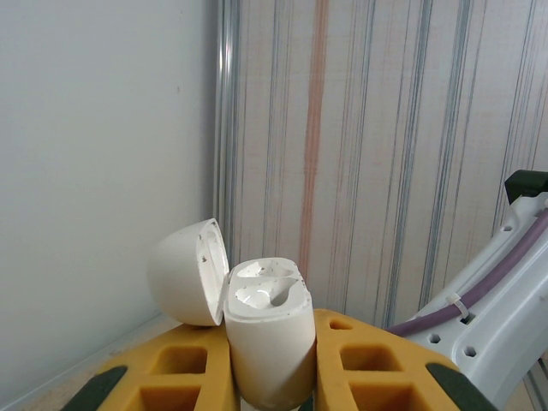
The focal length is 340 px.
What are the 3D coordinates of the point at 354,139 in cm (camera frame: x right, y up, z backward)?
(19.8, 14.8, -78.3)

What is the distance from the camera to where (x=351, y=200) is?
31.66 inches

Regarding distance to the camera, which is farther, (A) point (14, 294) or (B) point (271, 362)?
(A) point (14, 294)

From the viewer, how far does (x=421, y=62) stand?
27.71 inches

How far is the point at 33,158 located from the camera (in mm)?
553

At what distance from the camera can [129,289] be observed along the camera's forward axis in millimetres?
782

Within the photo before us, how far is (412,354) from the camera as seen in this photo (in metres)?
0.063

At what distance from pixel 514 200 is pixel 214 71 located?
2.799 feet

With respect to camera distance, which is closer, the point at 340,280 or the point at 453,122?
the point at 453,122

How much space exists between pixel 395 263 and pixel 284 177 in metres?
0.341

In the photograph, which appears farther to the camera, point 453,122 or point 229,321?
point 453,122

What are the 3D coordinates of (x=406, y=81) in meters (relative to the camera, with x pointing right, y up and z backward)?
(0.295, 0.264, -0.721)

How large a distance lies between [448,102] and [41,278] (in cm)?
86.2

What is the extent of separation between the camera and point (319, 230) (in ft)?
2.781

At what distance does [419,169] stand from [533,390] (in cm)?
45.0

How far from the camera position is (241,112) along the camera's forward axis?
2.950 feet

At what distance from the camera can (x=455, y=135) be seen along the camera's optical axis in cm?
69.3

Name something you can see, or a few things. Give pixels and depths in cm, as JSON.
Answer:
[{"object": "white charging case", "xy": [266, 335], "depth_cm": 6.5}]
